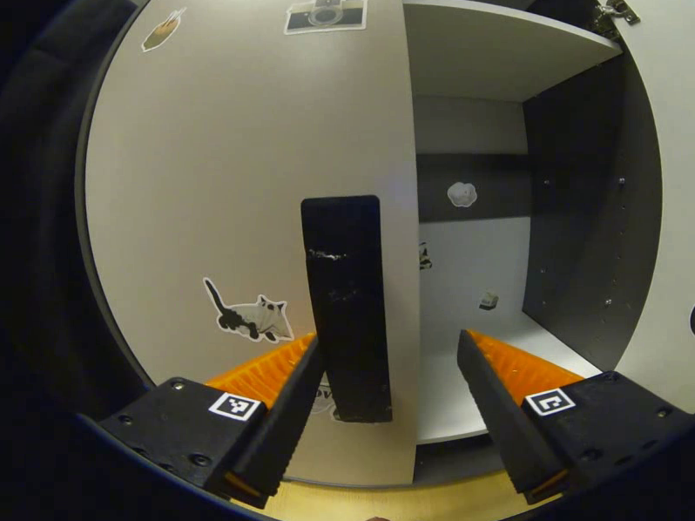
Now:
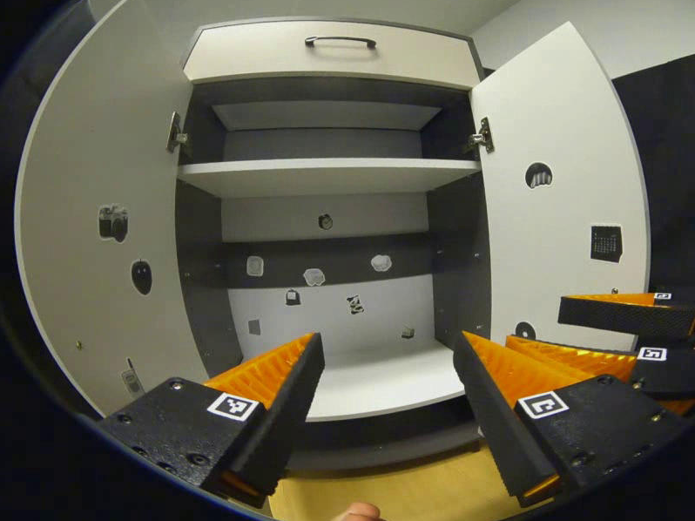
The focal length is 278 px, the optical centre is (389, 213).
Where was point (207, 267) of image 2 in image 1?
hidden
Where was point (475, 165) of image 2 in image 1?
[616, 43]
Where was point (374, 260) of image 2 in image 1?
[453, 191]
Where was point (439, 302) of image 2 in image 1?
[538, 259]
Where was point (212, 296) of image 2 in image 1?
hidden
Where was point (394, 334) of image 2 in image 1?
[470, 302]
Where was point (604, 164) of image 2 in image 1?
out of view
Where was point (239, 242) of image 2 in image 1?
hidden
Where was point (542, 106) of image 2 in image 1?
out of view
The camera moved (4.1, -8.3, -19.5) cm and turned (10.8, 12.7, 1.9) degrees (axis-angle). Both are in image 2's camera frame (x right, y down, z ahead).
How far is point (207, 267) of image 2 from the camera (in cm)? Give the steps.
In image 1: hidden, so can't triangulate
Depth by eye ≈ 43.8 cm
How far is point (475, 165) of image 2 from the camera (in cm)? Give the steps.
In image 1: (616, 43)
Lens distortion: too large to triangulate
Depth by eye ≈ 44.4 cm
